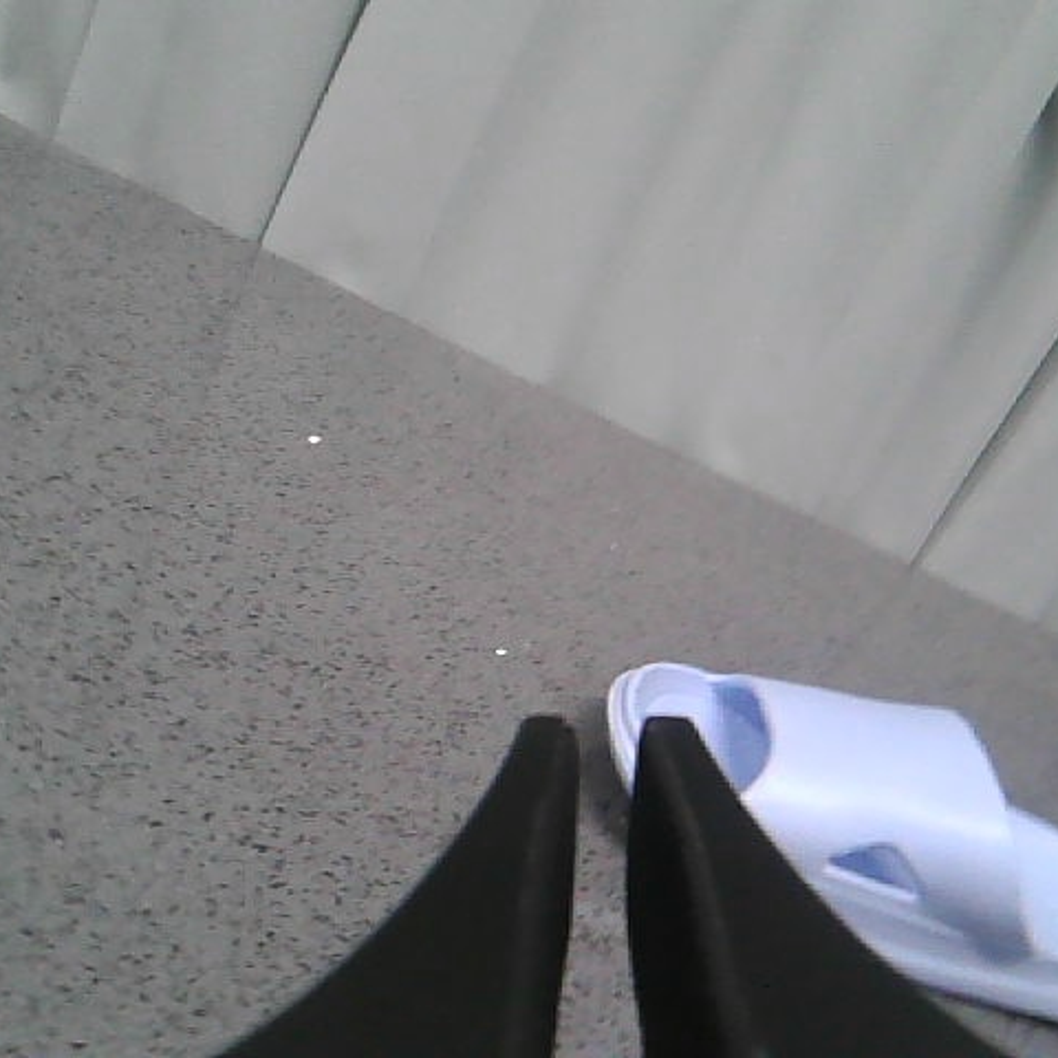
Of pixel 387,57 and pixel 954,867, pixel 387,57 is higher.
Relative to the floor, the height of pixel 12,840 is 0.0 centimeters.
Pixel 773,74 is 21.0 centimeters above the floor.
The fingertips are 14.4 centimeters off the floor.
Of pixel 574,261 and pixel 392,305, pixel 574,261 is higher.
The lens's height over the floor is 21.4 centimeters.
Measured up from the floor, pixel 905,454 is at 6.0 centimeters.
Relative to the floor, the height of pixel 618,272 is 7.8 centimeters.
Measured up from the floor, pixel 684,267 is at 9.8 centimeters.
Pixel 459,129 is 10.8 centimeters above the floor.
